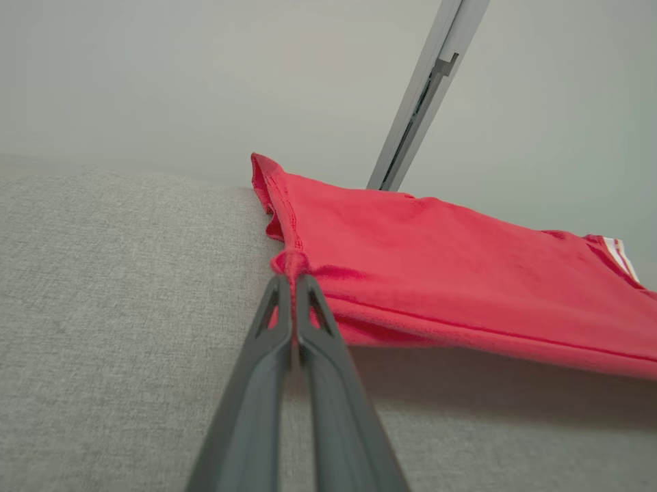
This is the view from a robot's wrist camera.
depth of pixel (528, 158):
70 cm
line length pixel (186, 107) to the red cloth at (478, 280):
52 cm
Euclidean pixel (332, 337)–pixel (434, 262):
20 cm
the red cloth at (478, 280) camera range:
26 cm
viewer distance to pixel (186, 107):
55 cm
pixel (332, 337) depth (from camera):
8 cm
